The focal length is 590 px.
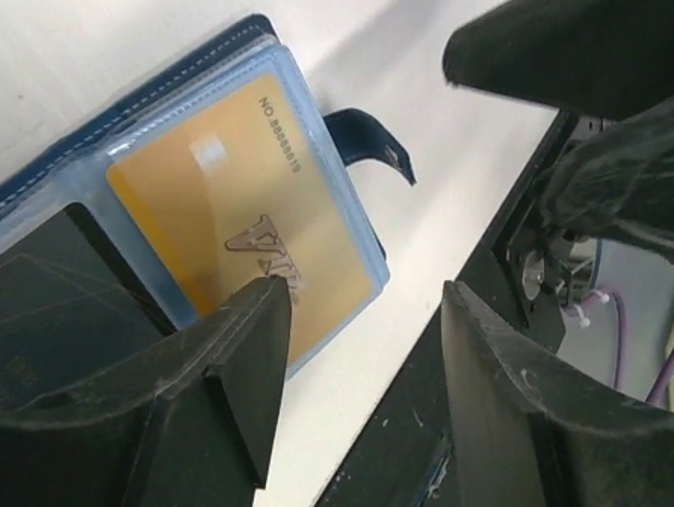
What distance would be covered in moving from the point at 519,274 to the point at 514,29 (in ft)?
0.70

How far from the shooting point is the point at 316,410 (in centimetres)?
23.1

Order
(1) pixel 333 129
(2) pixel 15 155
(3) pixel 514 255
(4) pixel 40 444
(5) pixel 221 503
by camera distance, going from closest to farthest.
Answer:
(4) pixel 40 444
(5) pixel 221 503
(2) pixel 15 155
(1) pixel 333 129
(3) pixel 514 255

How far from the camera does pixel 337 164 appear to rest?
19.7 centimetres

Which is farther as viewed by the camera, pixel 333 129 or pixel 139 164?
pixel 333 129

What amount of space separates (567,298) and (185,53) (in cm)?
32.4

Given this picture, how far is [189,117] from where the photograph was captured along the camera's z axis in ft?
0.53

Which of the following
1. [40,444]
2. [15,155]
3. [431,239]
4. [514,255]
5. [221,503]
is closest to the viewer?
[40,444]

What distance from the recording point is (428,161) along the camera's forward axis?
0.879 ft

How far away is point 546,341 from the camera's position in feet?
1.27

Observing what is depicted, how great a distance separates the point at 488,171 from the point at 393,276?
0.09 metres

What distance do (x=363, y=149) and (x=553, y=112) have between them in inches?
8.40

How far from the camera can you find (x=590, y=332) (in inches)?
17.87

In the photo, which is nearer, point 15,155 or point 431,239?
point 15,155

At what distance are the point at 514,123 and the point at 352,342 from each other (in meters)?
0.17

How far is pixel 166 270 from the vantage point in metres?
0.16

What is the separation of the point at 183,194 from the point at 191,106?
0.02m

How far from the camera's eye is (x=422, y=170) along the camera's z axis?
0.27 m

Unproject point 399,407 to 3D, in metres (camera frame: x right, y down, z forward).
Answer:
(0.029, 0.070, 0.271)

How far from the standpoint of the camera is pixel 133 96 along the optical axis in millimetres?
161

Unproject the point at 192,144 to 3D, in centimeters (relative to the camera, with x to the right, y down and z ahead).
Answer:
(-3.9, -3.0, 16.2)

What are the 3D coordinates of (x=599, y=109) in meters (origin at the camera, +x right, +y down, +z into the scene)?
(0.075, -0.041, 0.162)
